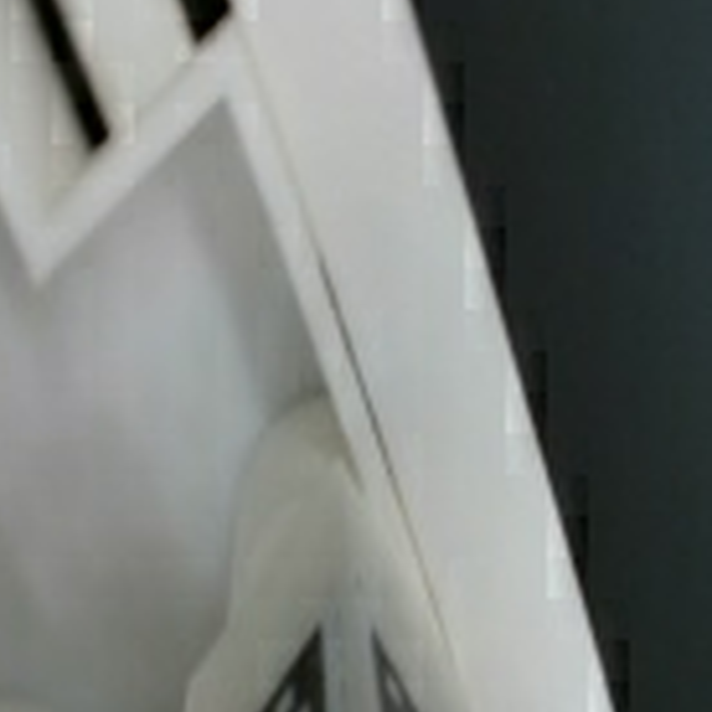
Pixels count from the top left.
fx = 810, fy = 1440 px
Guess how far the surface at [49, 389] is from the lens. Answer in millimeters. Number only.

146

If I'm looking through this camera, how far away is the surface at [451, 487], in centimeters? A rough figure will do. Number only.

13

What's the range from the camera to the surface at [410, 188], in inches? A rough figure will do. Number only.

5

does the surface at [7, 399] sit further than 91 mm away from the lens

Yes

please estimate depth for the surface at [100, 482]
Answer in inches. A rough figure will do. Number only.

6

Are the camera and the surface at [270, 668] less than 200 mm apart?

Yes

